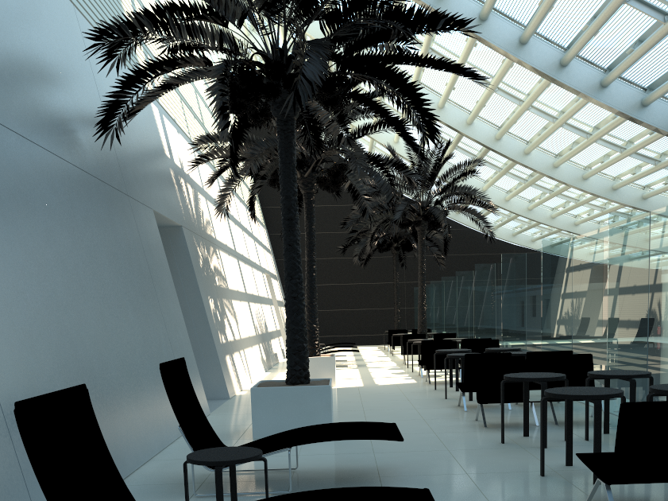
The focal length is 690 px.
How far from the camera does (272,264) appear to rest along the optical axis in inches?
1252

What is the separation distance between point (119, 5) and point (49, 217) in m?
7.72

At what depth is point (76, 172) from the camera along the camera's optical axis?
26.2 feet

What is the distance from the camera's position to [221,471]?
467 cm

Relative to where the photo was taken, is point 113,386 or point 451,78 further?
point 451,78

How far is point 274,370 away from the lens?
19328 millimetres

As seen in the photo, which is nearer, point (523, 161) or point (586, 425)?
point (586, 425)

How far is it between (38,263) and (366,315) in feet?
91.7

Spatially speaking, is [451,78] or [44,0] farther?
[451,78]

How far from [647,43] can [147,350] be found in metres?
10.3

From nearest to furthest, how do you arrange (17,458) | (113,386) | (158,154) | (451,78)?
(17,458) < (113,386) < (158,154) < (451,78)

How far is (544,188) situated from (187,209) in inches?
572

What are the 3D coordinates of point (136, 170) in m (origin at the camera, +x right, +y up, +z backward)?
(-2.92, 1.13, -10.83)

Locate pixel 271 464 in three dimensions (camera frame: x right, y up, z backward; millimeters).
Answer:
(-656, -2171, -6899)

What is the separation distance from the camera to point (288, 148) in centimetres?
930

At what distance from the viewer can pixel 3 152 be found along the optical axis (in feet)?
20.4

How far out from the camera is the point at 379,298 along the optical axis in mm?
33695

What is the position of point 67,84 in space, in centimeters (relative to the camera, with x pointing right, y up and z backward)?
(-308, 186, -873)

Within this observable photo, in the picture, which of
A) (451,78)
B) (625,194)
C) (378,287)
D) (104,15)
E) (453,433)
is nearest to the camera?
(453,433)

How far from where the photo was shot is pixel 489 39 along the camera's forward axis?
15.4m

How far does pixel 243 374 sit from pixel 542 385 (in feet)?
29.5

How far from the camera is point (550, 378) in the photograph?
7325 millimetres

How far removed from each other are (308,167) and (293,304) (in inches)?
269
